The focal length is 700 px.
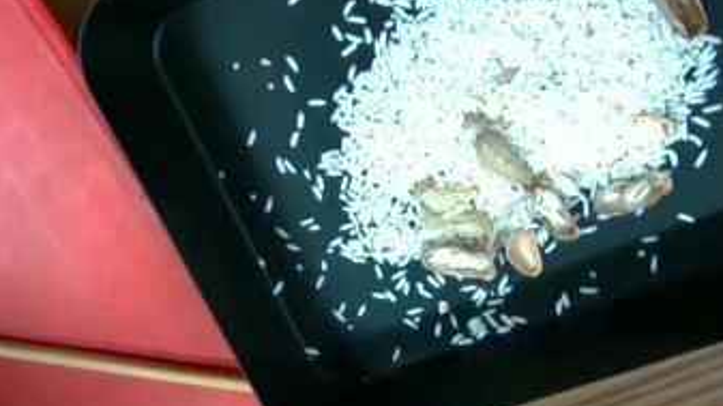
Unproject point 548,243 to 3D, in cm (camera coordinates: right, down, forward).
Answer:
(7.1, 1.6, 26.8)

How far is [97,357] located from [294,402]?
0.317 feet

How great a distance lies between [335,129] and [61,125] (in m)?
0.113

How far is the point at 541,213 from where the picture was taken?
10.36 inches

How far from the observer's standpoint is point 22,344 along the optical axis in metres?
0.310

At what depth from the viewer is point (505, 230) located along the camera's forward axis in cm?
26.6

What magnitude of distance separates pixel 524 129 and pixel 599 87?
29 millimetres

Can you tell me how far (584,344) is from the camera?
0.269 m

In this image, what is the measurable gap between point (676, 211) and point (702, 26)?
2.53 inches

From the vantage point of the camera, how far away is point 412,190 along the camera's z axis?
267mm

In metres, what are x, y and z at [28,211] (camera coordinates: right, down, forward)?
(-0.143, 0.004, 0.293)

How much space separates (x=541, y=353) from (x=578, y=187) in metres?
0.067

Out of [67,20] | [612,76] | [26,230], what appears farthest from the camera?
[26,230]

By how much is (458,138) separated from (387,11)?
51 millimetres

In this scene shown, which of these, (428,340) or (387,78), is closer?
(387,78)

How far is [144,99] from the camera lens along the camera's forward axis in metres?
0.258

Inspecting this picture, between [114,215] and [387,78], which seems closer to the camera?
[387,78]

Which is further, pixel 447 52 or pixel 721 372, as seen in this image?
pixel 721 372

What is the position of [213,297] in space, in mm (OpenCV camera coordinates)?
(-56, 36, 258)

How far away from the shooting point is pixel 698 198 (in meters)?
0.258

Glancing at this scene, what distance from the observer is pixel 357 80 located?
26.1 centimetres

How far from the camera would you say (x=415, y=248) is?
0.900 ft

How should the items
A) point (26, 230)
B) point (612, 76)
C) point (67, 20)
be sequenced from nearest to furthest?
1. point (612, 76)
2. point (67, 20)
3. point (26, 230)
